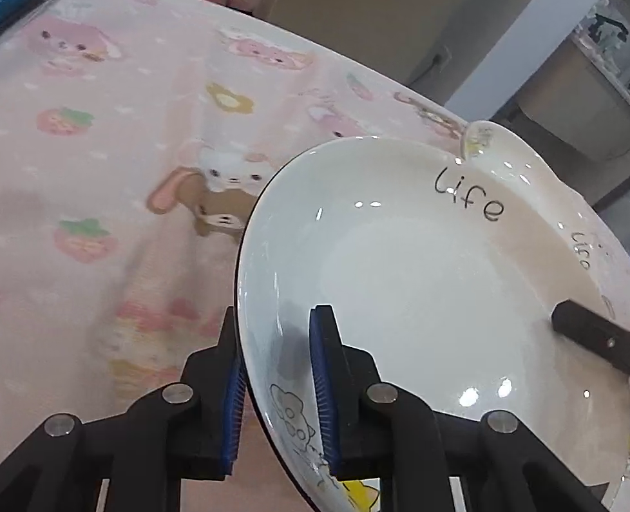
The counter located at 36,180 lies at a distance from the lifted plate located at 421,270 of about 0.197 meters.
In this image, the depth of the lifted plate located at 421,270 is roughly 0.183 meters.
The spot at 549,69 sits 1.286 meters from the camera.
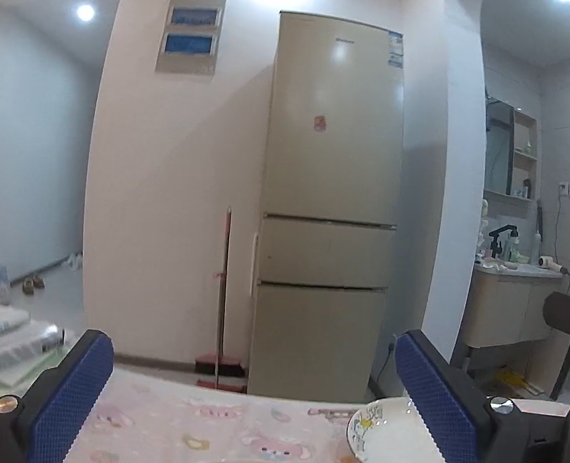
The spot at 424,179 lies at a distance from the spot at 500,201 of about 0.804 meters.
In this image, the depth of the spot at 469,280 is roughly 1.423 meters.
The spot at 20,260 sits 2.450 meters from the camera.
